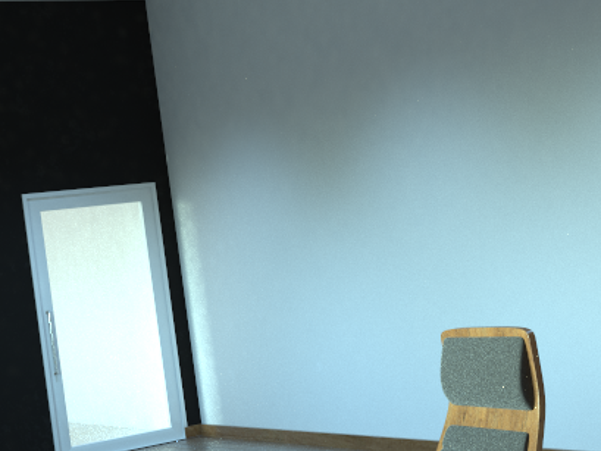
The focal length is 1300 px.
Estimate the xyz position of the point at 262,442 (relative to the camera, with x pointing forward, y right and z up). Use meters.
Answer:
(9.98, -0.30, -1.67)

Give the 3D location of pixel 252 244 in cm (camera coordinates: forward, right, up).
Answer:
(998, -37, -15)

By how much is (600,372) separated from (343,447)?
99.0 inches

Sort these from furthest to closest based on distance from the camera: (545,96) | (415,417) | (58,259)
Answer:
(58,259) > (415,417) > (545,96)

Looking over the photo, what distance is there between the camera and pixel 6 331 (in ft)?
32.8

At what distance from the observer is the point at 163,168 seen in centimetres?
1094

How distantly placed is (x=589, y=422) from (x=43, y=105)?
17.1ft

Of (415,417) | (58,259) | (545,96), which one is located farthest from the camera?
(58,259)

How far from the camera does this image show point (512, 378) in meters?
3.29

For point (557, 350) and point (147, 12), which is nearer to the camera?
point (557, 350)

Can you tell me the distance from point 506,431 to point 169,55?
25.6 ft

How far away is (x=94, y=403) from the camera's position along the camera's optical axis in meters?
10.4

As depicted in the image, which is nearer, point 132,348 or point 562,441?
point 562,441

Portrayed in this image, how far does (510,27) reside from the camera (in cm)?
751

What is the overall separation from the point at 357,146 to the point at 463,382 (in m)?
5.38

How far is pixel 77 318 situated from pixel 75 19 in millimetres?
2445

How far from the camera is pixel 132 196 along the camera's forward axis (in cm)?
1074

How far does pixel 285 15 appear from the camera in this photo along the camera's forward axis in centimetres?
931

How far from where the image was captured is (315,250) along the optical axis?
9.29 m

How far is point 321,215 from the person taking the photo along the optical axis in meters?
9.19

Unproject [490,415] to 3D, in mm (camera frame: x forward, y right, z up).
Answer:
(3432, 492, -495)

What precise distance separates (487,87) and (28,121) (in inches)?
164
